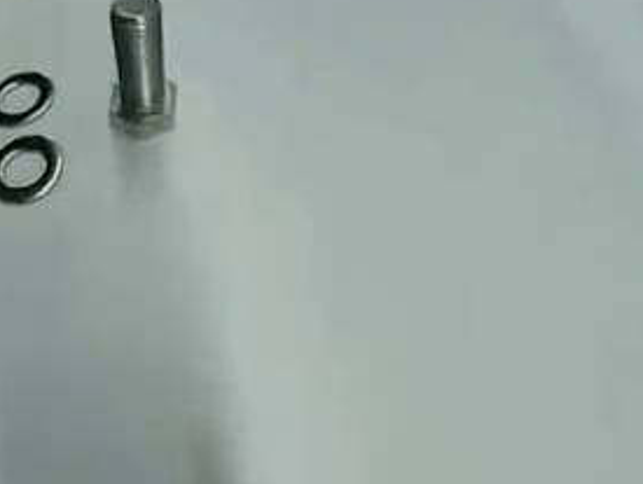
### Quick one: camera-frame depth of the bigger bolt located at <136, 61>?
18.0 cm from the camera.

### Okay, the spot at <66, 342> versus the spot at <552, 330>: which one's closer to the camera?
the spot at <66, 342>

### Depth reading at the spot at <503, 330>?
Roughly 22.1 cm.

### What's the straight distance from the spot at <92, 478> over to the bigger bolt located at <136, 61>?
Roughly 16.3 cm in a straight line.

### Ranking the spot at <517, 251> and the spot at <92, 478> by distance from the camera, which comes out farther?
The spot at <517, 251> is further away.

